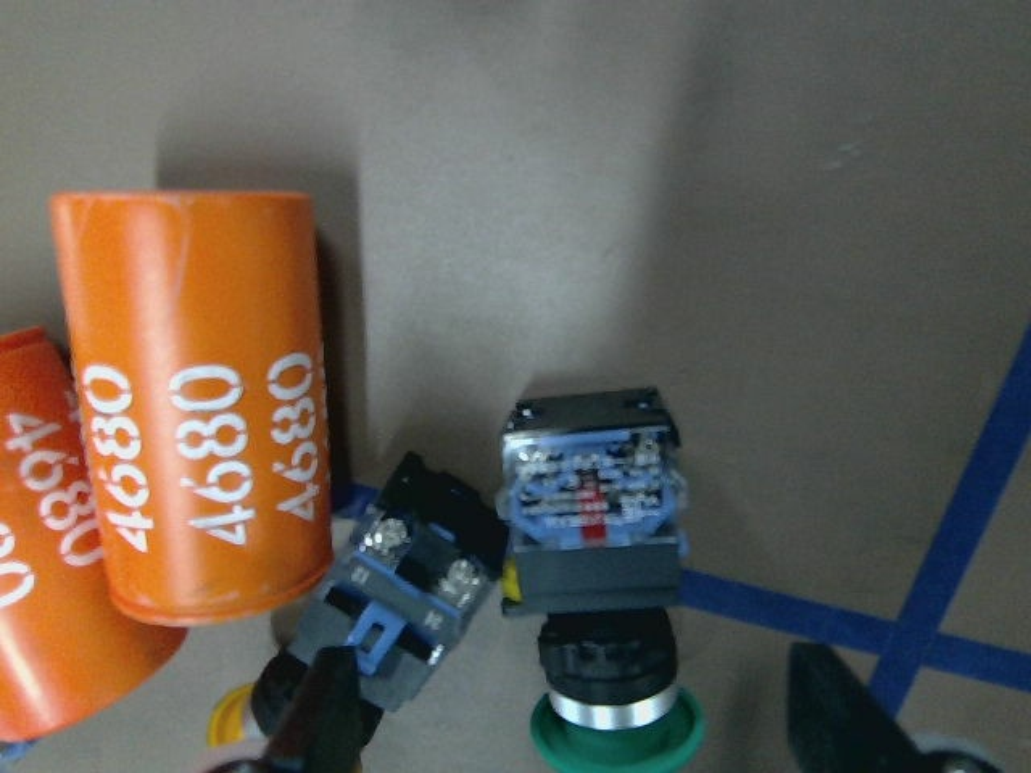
- What would a ruler say the orange cylinders is, lengthwise?
A) 1.9 cm B) 8.0 cm C) 3.1 cm D) 4.9 cm
- B
- Any idea how far the yellow button @ 403,580 is from the green button @ 593,516?
A) 8.2 cm B) 17.1 cm C) 35.8 cm D) 3.9 cm
- D
- Tell me the distance from the camera to the green button @ 593,516.
A) 14.5 cm B) 7.9 cm
- A
